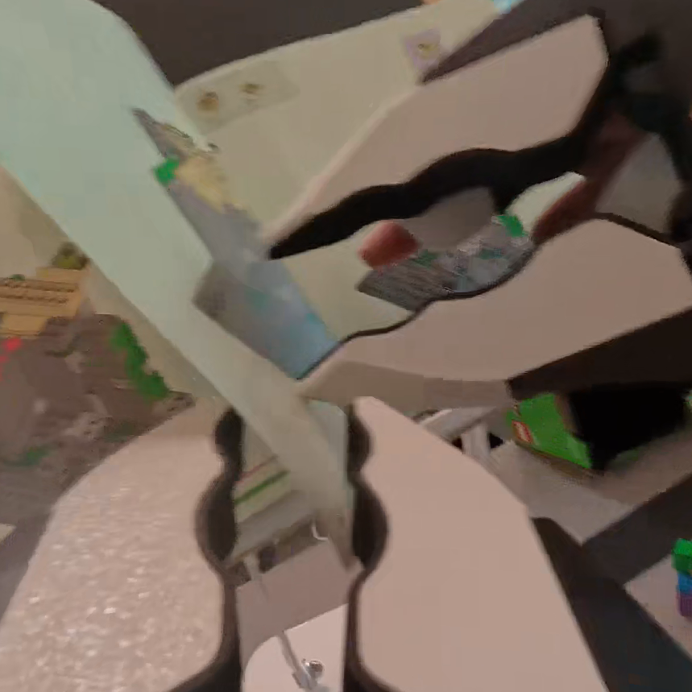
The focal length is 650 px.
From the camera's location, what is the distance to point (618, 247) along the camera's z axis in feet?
0.480

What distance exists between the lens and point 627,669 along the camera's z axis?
7.0cm

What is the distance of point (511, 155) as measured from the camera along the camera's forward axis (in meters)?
0.163

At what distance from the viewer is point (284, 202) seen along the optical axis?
0.998 feet

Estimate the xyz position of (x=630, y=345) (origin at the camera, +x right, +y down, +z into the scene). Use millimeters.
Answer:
(58, 1, 142)

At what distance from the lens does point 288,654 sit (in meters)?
0.336

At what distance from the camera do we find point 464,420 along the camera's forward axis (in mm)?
301

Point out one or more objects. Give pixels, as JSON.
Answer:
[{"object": "green box", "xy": [544, 430]}]

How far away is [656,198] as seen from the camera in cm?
16.3

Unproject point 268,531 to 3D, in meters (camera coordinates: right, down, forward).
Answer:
(-0.033, 0.080, 0.263)

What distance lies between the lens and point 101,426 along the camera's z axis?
0.249 metres
